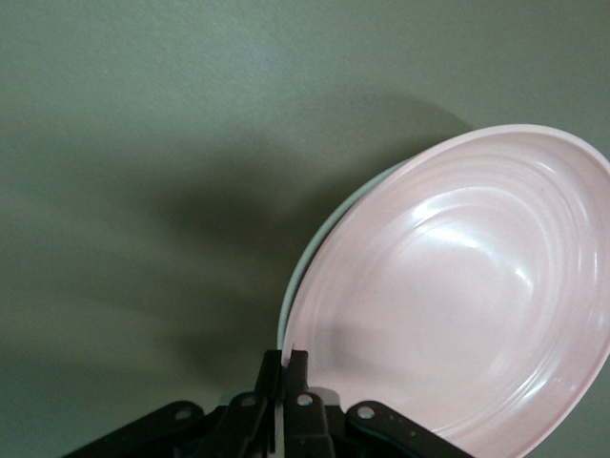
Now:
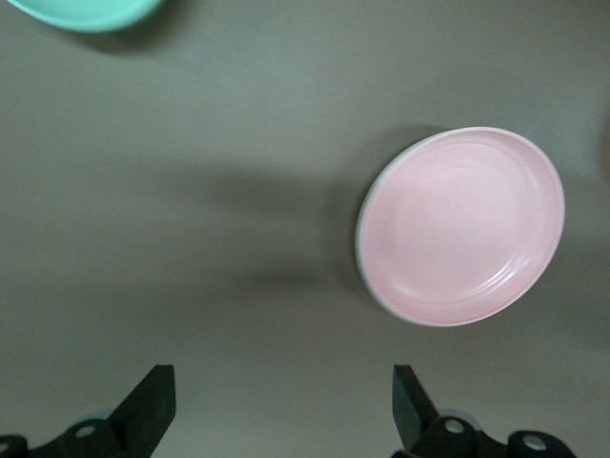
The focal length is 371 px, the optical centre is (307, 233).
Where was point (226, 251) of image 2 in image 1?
[1, 255]
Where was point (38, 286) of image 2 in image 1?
out of view
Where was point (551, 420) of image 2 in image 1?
out of view
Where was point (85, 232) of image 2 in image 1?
out of view
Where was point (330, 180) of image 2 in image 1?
[253, 172]
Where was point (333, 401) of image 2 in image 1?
out of view
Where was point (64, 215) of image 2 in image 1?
out of view
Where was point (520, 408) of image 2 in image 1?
out of view
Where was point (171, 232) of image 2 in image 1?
out of view
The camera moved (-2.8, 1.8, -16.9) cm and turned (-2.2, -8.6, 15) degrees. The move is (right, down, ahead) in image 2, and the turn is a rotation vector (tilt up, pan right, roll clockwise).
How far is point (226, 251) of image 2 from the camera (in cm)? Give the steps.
Match in image 1: (1, 255)
Lens distortion: small
With the camera's turn undone = (1, 255) rotated by (2.2, 8.6, -15) degrees = (98, 303)
Disparity in x = 98 - 226 = -128 px
Pixels from centre = 98 - 307 = -209 px
Depth = (focal length * move right - pixels from centre * move ahead) / disparity = (371 * (-2.8) - (-209) * (-16.9)) / (-128) = (-1038.8 - 3532.1) / (-128) = -4570.9 / (-128) = 35.7 cm
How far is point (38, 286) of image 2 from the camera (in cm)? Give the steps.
Match in image 1: out of view, so can't triangulate
Depth by eye: about 33.9 cm
